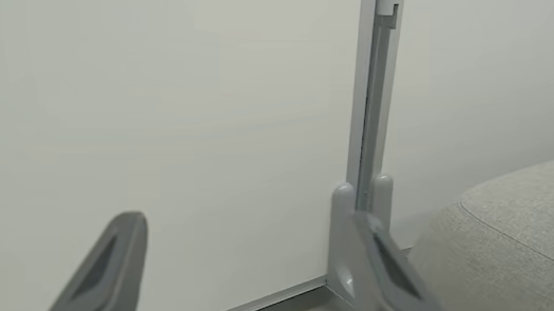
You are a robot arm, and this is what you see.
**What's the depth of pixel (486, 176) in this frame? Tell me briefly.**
Pixel (486, 176) appears at a camera distance of 0.982 m.

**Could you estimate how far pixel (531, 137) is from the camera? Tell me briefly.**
Pixel (531, 137) lies at roughly 1.011 m from the camera.

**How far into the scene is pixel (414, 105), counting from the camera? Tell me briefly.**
The distance from the camera to pixel (414, 105) is 0.818 m.

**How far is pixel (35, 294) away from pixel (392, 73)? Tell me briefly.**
A straight line from pixel (35, 294) to pixel (392, 73) would be 0.566 m long.

